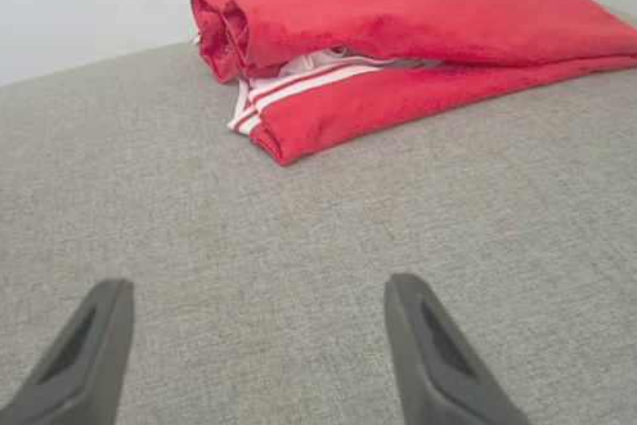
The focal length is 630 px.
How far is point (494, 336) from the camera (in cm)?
19.2
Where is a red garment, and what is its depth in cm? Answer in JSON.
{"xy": [454, 28], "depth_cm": 29.5}
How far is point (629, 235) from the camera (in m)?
0.216
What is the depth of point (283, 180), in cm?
26.3
